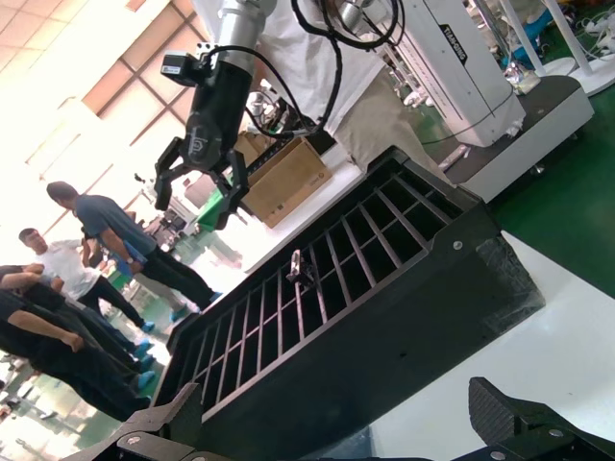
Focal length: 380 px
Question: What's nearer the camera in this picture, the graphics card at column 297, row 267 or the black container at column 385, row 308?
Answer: the black container

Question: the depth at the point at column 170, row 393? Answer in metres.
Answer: approximately 0.619m

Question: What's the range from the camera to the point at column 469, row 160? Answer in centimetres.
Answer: approximately 165.2cm

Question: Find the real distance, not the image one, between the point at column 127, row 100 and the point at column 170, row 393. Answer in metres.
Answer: approximately 6.583m

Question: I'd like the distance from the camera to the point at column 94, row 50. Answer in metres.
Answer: approximately 5.786m

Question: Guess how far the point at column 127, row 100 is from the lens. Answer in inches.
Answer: approximately 241.4in

